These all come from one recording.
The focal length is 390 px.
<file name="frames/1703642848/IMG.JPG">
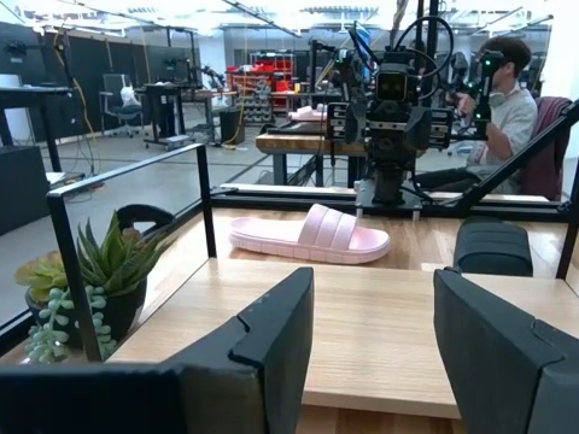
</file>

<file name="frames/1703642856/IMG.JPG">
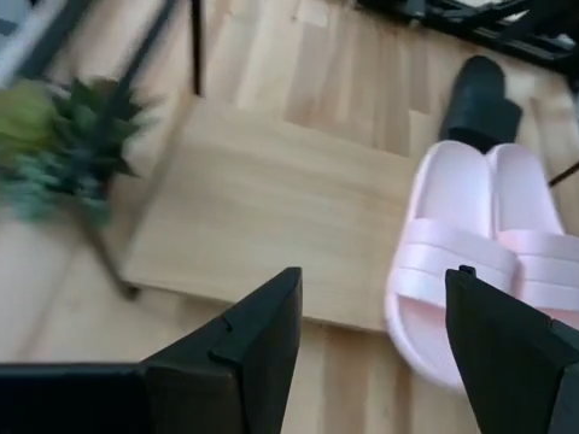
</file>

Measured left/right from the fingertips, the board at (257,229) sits 8.8cm left.
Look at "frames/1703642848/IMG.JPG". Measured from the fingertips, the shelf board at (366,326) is 24.9cm away.
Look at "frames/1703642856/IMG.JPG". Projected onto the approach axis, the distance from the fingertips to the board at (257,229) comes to 22.9cm.
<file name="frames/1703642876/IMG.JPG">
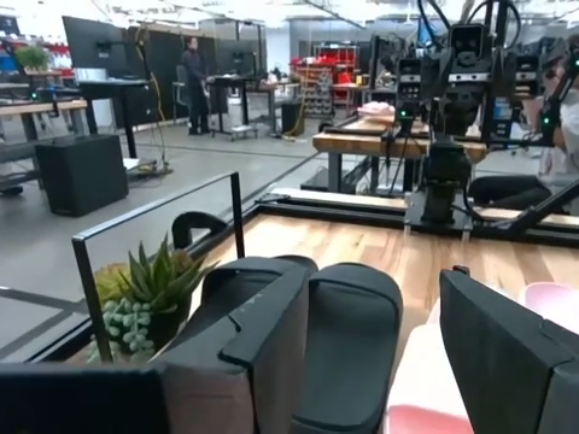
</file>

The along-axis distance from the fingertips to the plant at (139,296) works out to 23.6cm.
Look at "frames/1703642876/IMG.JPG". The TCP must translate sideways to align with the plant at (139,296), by 21.2cm left.
